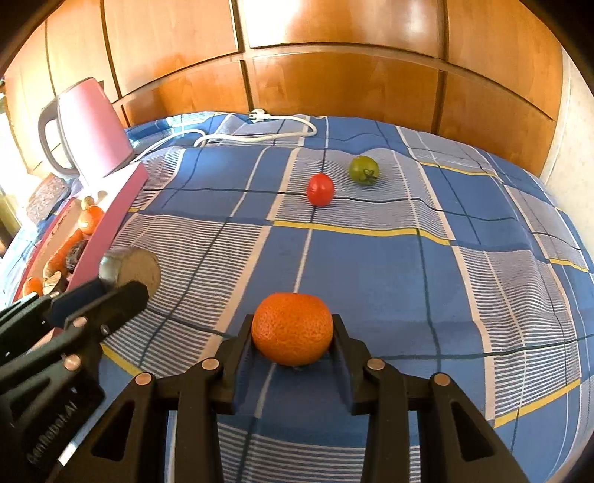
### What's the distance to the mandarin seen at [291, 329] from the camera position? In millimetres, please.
91

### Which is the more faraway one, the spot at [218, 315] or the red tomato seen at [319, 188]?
red tomato seen at [319, 188]

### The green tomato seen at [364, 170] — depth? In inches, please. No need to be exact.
8

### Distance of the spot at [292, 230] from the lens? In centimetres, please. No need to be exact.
19

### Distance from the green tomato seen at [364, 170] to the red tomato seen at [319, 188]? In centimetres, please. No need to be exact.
6

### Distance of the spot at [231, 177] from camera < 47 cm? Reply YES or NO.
YES

